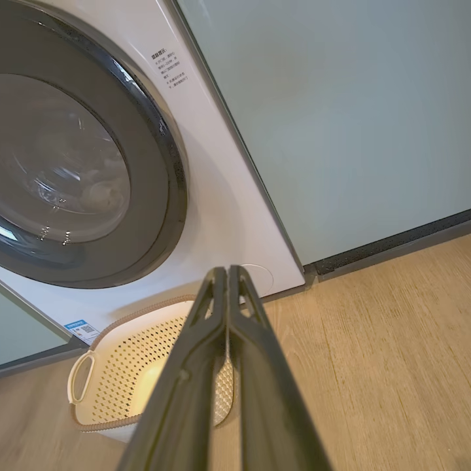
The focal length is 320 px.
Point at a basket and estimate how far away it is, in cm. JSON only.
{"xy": [127, 354], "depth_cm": 73.0}
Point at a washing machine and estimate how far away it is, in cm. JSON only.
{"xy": [23, 113], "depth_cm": 47.5}
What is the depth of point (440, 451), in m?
0.418
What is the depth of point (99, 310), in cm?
76.1
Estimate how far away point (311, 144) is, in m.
0.501
